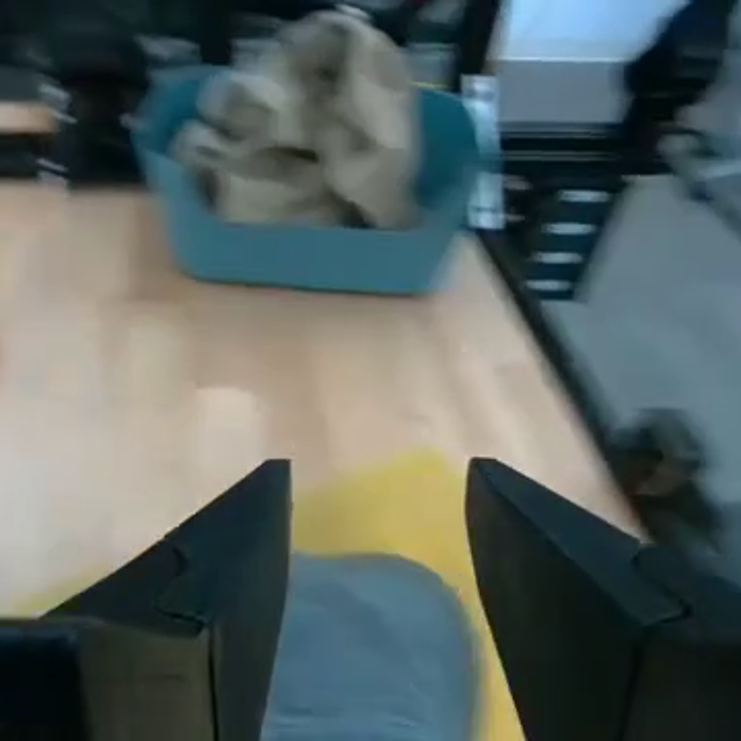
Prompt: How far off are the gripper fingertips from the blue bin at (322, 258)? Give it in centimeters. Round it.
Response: My estimate: 45 centimetres.

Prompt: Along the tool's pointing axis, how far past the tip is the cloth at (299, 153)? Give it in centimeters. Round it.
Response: Around 44 centimetres forward.

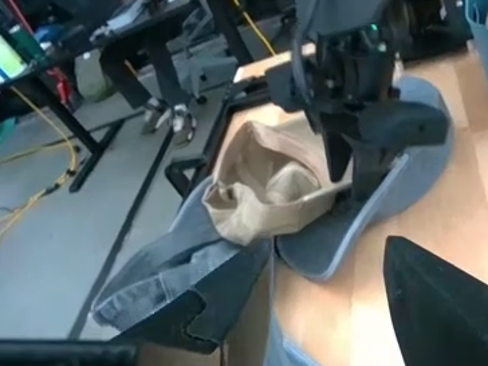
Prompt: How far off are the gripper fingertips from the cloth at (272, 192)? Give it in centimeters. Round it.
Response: My estimate: 40 centimetres.

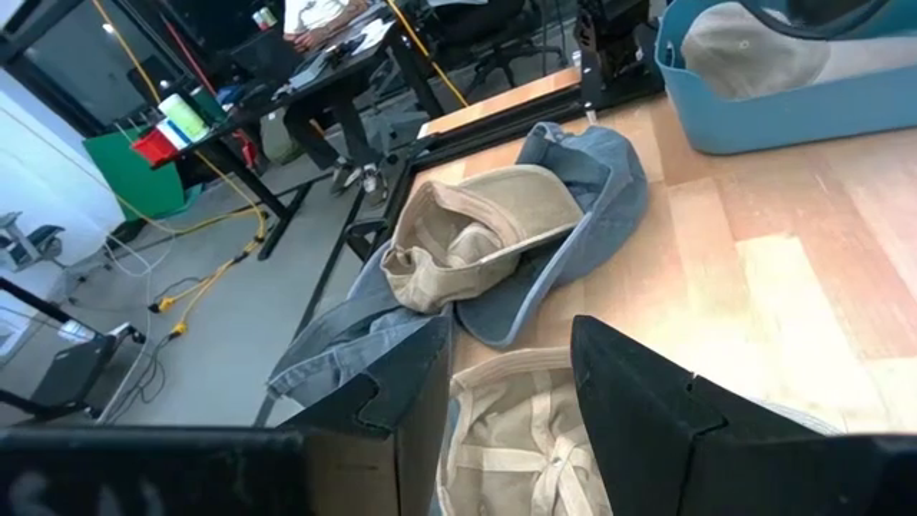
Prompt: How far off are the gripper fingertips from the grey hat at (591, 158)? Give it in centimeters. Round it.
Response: My estimate: 39 centimetres.

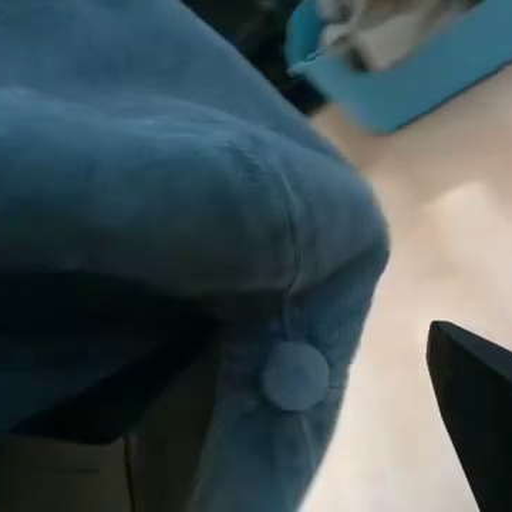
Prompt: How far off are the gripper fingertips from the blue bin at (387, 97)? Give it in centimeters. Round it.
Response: My estimate: 39 centimetres.

